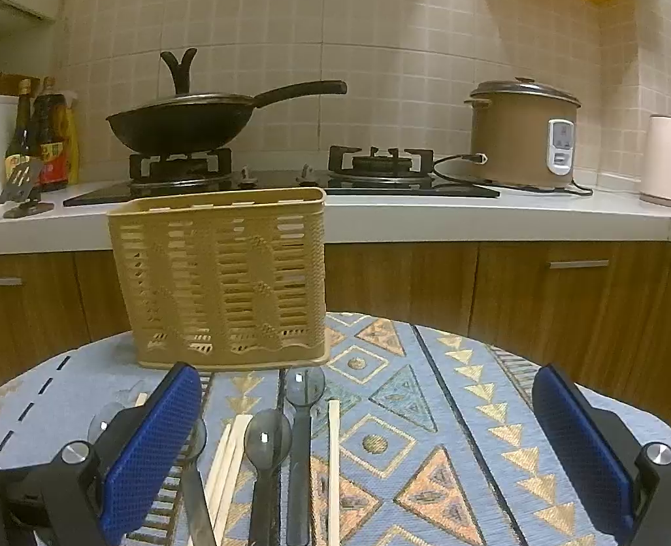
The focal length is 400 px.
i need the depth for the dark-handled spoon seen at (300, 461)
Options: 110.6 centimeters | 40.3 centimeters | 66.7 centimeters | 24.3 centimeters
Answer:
24.3 centimeters
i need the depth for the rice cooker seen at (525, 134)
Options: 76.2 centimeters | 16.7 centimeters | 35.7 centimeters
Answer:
76.2 centimeters
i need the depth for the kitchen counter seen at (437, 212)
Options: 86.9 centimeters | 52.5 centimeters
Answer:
52.5 centimeters
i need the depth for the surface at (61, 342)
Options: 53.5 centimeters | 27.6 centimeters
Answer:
53.5 centimeters
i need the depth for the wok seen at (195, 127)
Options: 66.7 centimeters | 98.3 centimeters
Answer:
66.7 centimeters
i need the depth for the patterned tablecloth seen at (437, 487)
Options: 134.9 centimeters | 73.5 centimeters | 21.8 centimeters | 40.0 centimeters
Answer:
21.8 centimeters
